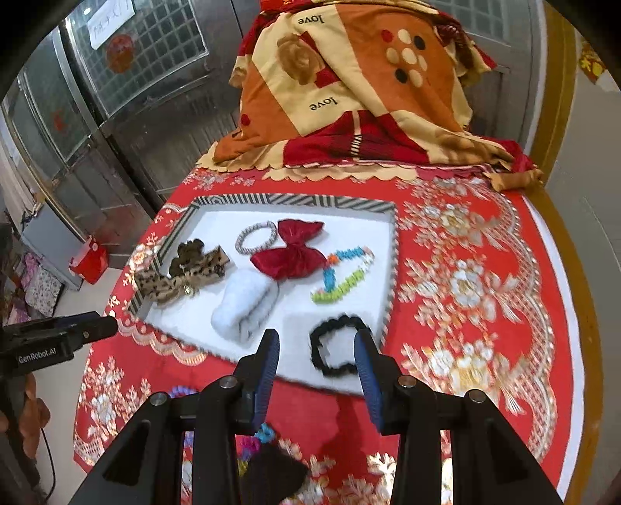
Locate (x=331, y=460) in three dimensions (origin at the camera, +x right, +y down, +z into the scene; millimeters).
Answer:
(17, 172, 174)

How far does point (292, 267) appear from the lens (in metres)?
0.270

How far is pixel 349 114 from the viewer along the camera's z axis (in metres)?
0.397

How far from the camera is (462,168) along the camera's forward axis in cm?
34.9

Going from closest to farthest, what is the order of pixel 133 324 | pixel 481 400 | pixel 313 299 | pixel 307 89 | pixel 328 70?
pixel 481 400, pixel 313 299, pixel 133 324, pixel 328 70, pixel 307 89

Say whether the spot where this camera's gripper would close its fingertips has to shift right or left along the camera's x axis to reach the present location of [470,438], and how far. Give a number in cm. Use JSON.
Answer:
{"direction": "right", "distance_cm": 4.8}

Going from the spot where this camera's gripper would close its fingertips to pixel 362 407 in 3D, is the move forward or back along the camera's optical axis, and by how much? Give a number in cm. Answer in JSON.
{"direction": "forward", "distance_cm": 7.0}

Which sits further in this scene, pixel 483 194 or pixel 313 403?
pixel 483 194

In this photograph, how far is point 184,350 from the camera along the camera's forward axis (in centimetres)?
26.1

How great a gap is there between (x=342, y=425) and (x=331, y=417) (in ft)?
0.046

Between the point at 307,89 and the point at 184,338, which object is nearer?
the point at 184,338

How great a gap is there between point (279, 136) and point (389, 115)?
231 mm

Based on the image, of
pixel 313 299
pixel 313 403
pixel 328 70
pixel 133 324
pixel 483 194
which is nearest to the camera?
pixel 313 403

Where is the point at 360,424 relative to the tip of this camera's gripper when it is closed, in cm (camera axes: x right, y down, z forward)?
(4.3, 10.3, 6.1)

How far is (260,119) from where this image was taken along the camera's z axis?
43.7cm

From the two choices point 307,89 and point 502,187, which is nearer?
point 502,187

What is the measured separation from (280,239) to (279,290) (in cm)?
7.9

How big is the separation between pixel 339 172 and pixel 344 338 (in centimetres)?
28.8

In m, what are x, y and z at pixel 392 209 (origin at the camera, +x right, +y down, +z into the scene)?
(0.103, -0.084, 0.288)

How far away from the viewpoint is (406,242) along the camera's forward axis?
0.293 meters

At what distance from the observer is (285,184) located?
401mm

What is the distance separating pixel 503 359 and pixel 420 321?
0.113m

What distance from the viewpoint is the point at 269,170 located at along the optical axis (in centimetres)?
43.2

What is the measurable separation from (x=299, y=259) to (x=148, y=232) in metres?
0.343

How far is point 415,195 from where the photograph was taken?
13.26 inches

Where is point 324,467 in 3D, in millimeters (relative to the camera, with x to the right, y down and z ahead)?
(11, 179, 171)

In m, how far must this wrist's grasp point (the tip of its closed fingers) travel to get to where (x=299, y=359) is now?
0.116
